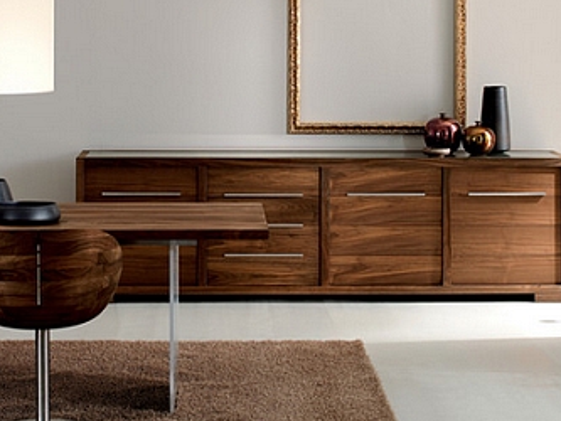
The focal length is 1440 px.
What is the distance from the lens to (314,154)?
7276 millimetres

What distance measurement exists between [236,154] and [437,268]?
113 cm

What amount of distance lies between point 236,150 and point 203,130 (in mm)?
208

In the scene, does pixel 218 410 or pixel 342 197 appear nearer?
pixel 218 410

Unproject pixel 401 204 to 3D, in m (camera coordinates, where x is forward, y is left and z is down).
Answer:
(6.97, -0.58, -0.03)

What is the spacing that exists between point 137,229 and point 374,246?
8.63ft

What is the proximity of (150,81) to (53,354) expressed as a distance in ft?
6.66

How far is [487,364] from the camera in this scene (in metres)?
5.69

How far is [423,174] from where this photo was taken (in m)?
6.95

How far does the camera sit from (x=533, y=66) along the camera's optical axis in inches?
291

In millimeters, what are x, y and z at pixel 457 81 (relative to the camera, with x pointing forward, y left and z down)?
(7303, -896, -654)

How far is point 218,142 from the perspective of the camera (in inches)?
289

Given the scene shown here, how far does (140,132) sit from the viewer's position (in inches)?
289

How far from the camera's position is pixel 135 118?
7342 mm

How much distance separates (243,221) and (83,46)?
113 inches

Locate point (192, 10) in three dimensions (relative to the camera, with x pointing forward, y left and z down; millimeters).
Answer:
(7299, 447, -1019)

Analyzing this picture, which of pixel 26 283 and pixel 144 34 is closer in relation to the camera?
pixel 26 283

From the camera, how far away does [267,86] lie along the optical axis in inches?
289

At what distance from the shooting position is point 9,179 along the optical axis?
7.37 m

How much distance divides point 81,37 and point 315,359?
8.11 ft

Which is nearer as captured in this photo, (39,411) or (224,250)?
(39,411)
